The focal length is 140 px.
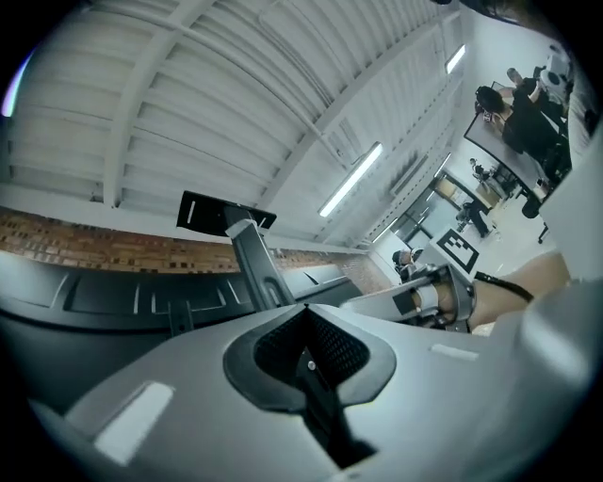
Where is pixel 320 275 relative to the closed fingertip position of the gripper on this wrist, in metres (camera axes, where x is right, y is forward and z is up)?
(0.069, 0.434, -0.095)

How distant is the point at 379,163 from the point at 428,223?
11.703 ft

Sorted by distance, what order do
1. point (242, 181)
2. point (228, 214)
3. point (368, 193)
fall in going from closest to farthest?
point (228, 214)
point (242, 181)
point (368, 193)

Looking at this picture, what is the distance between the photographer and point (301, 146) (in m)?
1.273

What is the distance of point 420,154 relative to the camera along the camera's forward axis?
2.558m

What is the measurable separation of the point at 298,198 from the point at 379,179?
61.39 inches

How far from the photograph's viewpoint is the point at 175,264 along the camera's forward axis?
75.3 centimetres

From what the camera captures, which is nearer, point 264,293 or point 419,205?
point 264,293

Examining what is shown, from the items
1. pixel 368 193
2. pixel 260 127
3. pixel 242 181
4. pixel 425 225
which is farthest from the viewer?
pixel 425 225

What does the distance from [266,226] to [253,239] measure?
168mm

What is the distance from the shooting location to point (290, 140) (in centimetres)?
123.1

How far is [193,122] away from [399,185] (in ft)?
11.644

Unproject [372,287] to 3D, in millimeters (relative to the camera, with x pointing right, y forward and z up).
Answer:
(1506, 2731, -1062)

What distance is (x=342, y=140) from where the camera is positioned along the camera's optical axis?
1.455 meters

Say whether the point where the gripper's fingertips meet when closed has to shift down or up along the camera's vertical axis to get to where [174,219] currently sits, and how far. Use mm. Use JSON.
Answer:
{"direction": "up", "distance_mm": 206}

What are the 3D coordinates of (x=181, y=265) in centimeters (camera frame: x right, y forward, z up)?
(-79.8, 77.6, -19.1)

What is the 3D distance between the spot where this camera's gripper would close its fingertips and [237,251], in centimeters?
15.8

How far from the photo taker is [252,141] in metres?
1.067

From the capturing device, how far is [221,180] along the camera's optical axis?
1.165 meters

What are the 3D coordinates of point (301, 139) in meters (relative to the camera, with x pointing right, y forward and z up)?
(0.008, 1.275, 0.989)

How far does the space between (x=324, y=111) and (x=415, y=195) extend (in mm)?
4754

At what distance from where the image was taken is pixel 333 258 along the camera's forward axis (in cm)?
261.1

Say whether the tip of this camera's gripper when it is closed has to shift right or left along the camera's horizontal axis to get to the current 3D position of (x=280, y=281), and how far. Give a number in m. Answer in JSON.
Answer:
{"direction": "left", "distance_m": 0.041}

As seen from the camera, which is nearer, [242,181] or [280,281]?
[280,281]

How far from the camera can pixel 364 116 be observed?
1.311 meters

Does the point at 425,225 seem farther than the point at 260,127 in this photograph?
Yes

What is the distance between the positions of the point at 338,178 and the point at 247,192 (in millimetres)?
1260
